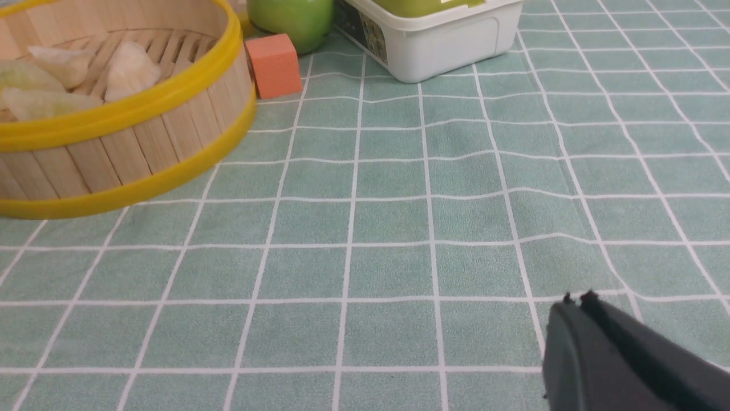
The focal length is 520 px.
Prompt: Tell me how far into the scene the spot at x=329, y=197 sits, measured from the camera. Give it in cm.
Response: 33.1 centimetres

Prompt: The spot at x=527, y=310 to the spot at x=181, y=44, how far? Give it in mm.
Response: 368 millimetres

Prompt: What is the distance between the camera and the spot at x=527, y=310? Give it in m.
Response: 0.261 metres

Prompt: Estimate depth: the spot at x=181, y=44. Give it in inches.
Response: 17.8 inches

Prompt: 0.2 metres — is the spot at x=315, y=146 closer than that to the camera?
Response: Nope

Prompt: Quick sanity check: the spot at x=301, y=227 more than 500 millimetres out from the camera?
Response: Nope

